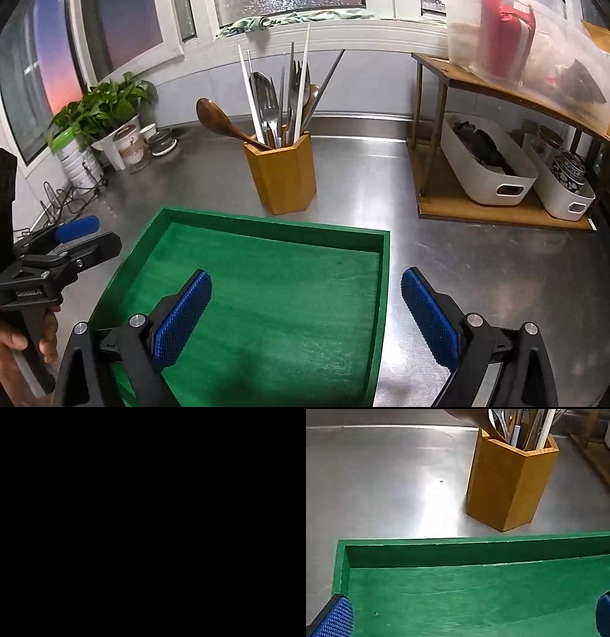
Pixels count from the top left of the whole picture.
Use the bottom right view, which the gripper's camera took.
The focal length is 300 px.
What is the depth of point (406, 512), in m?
0.332
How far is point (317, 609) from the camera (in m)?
0.224
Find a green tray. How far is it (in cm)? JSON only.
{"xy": [491, 551], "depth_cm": 27.0}
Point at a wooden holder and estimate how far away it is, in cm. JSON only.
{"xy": [510, 483], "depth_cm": 29.4}
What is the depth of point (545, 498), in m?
0.398
